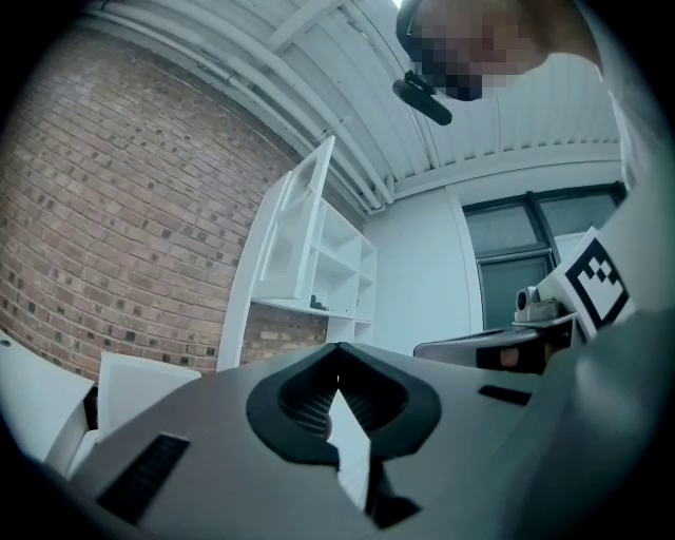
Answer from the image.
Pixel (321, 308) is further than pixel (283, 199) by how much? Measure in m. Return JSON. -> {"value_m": 0.404}
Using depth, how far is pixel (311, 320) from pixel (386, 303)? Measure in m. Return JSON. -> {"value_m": 0.779}
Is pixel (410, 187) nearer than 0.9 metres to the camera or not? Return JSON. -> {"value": false}
